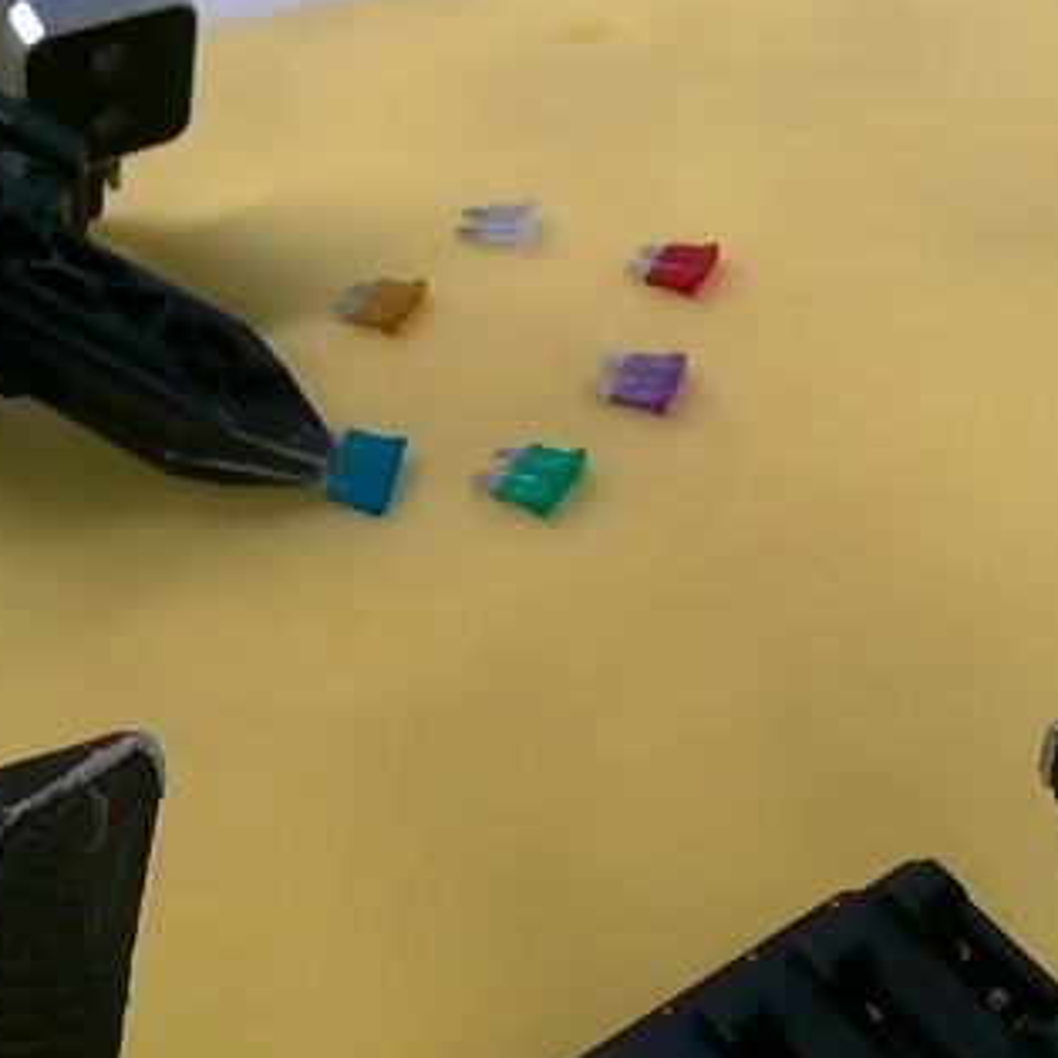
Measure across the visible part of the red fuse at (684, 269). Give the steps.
Actual size: about 2.2 cm
Edges: (628, 269), (716, 269)
Size in pixels = 716 - 628 = 88 px
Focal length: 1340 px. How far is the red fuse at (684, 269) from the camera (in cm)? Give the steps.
Distance = focal length * actual size / size in pixels = 1340 * 2.2 / 88 = 33.5 cm
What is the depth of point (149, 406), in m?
0.260
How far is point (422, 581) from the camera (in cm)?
25.0
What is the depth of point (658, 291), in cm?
32.5
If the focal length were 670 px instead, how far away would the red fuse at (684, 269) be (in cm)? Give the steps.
Distance = focal length * actual size / size in pixels = 670 * 2.2 / 88 = 16.8 cm
